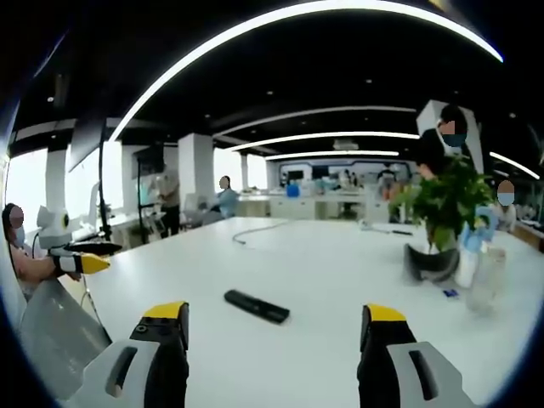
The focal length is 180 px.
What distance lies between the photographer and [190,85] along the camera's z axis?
189.3 cm

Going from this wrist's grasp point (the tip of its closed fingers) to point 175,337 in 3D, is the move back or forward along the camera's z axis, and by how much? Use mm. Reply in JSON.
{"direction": "back", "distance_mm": 66}

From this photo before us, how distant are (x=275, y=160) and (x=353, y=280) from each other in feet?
17.89

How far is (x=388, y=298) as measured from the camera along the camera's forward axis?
0.999 feet

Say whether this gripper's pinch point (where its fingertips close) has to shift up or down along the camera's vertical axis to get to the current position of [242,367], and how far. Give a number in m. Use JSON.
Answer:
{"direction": "down", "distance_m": 0.154}

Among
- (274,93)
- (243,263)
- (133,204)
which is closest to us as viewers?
(243,263)

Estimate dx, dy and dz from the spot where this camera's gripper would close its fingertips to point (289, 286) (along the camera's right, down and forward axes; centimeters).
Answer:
(2.9, 10.6, 28.4)

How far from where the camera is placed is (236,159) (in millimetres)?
5304

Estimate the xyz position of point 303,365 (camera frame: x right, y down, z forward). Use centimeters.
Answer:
(4.4, 20.4, 18.9)

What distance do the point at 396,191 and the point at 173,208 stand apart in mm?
3320

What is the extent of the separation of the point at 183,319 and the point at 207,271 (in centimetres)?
45.3

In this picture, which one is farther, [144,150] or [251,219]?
[144,150]

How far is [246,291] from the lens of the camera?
39.7 centimetres

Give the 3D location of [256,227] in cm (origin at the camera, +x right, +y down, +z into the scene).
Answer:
(-9.5, 4.5, 104.7)

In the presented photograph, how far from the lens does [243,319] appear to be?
301mm

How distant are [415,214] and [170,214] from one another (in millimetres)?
2668

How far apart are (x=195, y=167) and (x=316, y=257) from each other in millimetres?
3930

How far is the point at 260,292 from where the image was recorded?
15.41 inches

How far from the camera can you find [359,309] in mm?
293

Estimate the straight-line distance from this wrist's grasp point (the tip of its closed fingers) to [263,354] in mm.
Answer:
174

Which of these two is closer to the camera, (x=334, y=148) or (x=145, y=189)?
(x=145, y=189)

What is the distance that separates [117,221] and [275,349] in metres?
2.47

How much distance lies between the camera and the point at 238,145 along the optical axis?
16.058ft

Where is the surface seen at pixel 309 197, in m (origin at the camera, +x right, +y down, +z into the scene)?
(0.659, -0.389, 3.122)

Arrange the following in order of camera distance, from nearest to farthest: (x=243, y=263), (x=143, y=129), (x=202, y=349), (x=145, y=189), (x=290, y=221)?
(x=202, y=349) < (x=243, y=263) < (x=290, y=221) < (x=145, y=189) < (x=143, y=129)

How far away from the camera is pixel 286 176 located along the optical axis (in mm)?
5393

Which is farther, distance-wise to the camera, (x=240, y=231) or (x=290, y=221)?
(x=290, y=221)
